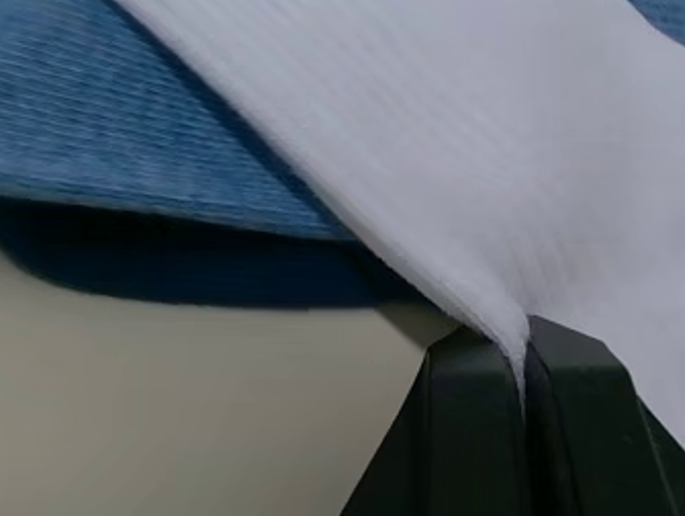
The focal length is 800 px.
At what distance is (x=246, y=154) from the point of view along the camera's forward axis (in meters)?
0.097

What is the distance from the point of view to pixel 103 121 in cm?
9.2

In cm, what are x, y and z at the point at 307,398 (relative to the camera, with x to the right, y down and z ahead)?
(-0.4, 1.6, 9.4)

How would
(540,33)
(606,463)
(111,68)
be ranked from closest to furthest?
(606,463), (111,68), (540,33)

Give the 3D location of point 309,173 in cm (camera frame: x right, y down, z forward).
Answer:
(-0.4, -1.0, 9.8)

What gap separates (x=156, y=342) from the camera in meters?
0.094

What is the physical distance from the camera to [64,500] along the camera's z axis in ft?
0.277

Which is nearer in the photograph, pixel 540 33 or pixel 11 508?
pixel 11 508

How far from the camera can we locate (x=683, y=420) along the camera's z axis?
3.81 inches

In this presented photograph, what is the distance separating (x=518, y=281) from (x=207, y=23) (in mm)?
50

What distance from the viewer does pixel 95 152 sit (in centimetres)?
9.0

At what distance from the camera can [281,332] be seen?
0.097m

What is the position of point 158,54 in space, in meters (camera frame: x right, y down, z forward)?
(-0.022, -0.024, 0.098)

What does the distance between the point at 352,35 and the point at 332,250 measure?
0.028 m

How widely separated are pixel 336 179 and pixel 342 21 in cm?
2.2

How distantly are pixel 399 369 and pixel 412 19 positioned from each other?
0.047m

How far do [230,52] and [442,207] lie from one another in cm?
3.2

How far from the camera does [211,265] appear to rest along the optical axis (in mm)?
99

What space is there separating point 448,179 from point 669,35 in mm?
70

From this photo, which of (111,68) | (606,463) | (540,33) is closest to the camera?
(606,463)

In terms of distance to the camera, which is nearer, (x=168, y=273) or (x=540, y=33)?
(x=168, y=273)

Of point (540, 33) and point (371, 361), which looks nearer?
point (371, 361)

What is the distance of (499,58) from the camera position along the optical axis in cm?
11.1
